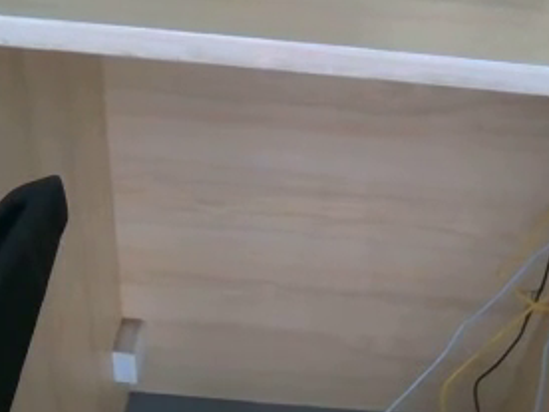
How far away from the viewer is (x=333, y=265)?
3.437ft

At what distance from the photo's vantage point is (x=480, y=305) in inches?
42.52

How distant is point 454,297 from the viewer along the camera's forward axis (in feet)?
3.52

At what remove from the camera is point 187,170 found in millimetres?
952

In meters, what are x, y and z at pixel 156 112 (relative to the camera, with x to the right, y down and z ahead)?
(-0.162, -0.126, 0.899)

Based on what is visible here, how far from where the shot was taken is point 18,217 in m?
0.12

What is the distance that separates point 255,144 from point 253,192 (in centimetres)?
8.2

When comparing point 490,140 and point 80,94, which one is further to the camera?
point 490,140

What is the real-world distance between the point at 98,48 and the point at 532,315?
90.8cm

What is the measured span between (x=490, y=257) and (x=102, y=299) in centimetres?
60.3

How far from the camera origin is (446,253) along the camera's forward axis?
3.351 feet

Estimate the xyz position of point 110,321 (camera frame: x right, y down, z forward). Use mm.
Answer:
(-267, 189, 1060)

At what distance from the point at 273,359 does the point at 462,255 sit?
15.53 inches

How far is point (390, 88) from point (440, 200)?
0.645 feet

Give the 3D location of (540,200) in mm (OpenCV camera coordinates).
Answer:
(385, -7, 952)

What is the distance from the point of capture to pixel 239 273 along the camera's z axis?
1066mm

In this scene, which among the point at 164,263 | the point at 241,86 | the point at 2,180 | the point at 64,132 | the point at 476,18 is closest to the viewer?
the point at 476,18

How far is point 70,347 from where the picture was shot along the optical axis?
87.0cm

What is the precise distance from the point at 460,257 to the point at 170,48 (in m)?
0.76

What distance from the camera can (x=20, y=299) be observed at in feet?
0.35

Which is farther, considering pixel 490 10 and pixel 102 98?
pixel 102 98

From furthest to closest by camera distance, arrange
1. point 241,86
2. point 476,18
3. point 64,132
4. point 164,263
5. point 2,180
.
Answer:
point 164,263
point 241,86
point 64,132
point 2,180
point 476,18

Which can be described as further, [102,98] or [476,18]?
[102,98]
